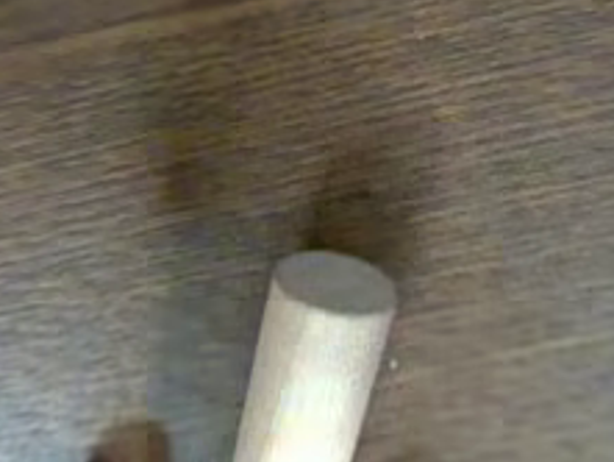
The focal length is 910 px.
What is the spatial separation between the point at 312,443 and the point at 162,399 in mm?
26

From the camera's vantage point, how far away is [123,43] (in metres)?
0.111

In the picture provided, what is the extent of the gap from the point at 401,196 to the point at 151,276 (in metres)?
0.035

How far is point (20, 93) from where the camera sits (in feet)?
0.372

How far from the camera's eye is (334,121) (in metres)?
0.113

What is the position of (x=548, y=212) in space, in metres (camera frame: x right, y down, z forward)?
(0.031, -0.002, 0.116)

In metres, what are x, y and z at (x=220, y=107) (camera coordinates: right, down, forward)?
(-0.011, -0.015, 0.113)

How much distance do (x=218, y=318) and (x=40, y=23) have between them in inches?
1.73

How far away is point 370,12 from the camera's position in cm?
10.8

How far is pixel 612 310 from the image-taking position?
0.121m

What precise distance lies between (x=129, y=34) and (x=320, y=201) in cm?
3.1

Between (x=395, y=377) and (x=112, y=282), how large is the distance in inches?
1.61

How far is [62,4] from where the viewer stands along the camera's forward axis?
0.109m

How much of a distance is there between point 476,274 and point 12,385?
0.219ft

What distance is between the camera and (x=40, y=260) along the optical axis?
0.397 feet

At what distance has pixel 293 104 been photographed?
112 millimetres

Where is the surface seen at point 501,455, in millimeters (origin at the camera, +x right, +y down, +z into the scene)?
(28, 33, 129)

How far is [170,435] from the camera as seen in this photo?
130 millimetres
